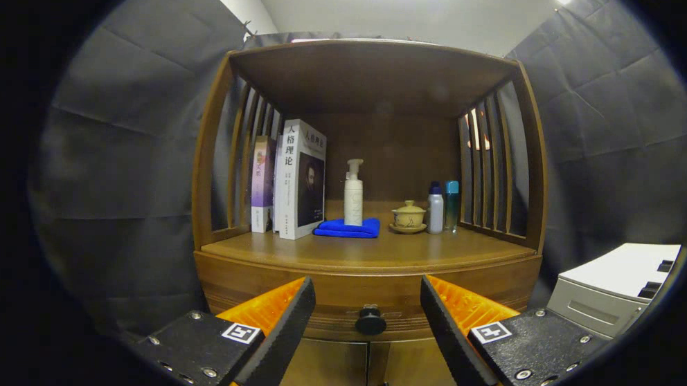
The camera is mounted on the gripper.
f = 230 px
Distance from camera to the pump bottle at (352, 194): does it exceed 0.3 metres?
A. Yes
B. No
A
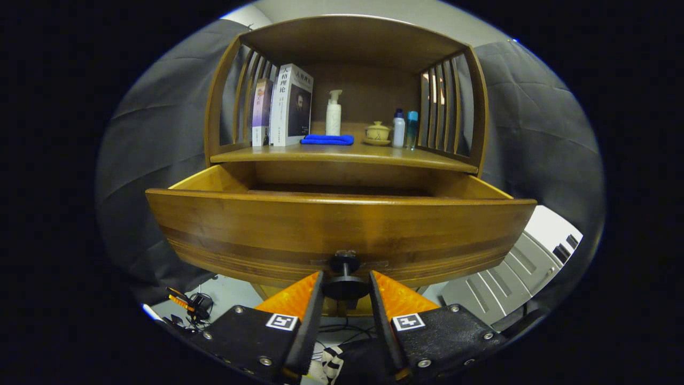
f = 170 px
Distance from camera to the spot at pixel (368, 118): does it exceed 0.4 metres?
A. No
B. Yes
B
